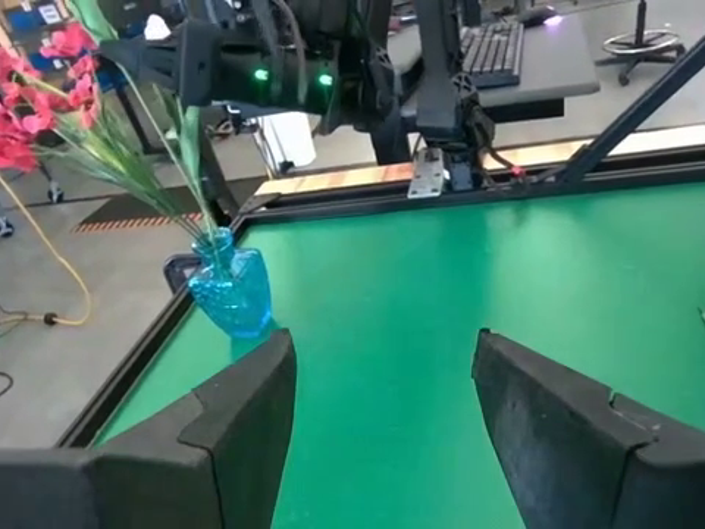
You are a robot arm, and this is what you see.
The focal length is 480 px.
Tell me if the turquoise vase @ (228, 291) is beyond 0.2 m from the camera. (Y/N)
Y

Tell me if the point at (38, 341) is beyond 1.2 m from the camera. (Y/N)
Y

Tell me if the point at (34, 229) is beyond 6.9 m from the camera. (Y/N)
N

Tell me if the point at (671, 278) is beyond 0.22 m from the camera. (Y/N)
Y

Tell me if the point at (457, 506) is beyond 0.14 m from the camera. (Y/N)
Y

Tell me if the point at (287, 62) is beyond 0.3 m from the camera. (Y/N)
Y

